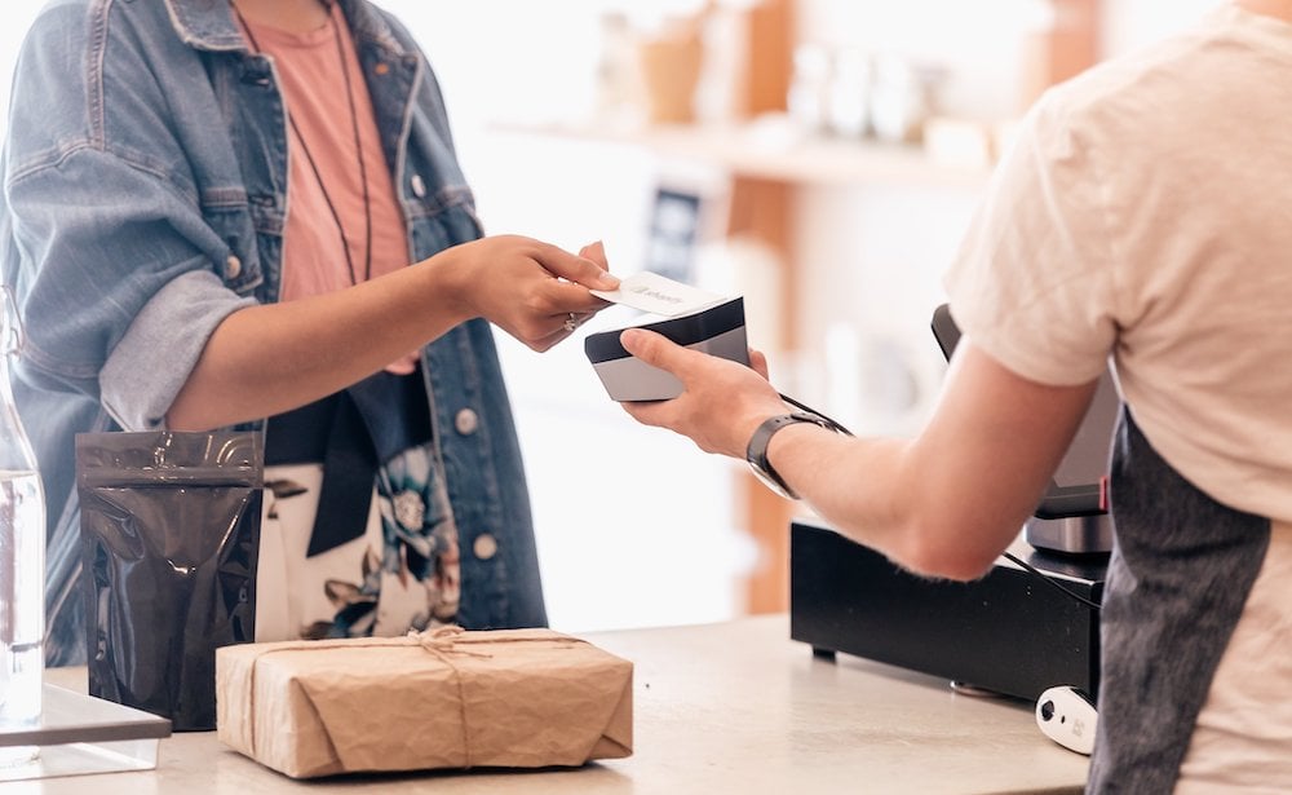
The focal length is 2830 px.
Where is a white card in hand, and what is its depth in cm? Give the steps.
Position in the image: (658, 295)
Edge pixels: (591, 291), (720, 300)
Size in the image = sqrt((720 - 591)^2 + (300 - 291)^2) = 129 px
True size ≈ 8.5 cm
Depth = focal length * true size / size in the image = 2830 * 8.5 / 129 = 186.5 cm
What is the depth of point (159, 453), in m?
1.863
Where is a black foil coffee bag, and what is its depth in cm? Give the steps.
Position in the image: (167, 562)
Edge pixels: (162, 715), (175, 433)
Size in the image = sqrt((175 - 162)^2 + (715 - 433)^2) = 282 px
True size ≈ 18.5 cm
Depth = focal length * true size / size in the image = 2830 * 18.5 / 282 = 185.7 cm
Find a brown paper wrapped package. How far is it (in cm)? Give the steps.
Position in the image: (425, 701)
Edge pixels: (216, 705), (631, 701)
Size in the image = sqrt((631 - 216)^2 + (705 - 701)^2) = 415 px
True size ≈ 25.6 cm
Depth = focal length * true size / size in the image = 2830 * 25.6 / 415 = 174.6 cm
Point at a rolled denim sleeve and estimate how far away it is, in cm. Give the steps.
Position in the image: (163, 348)
Edge pixels: (114, 419), (215, 275)
Size in the image = sqrt((215 - 114)^2 + (419 - 275)^2) = 176 px
True size ≈ 12.4 cm
Depth = focal length * true size / size in the image = 2830 * 12.4 / 176 = 199.4 cm
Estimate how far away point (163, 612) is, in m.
1.857
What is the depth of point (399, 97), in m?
2.237
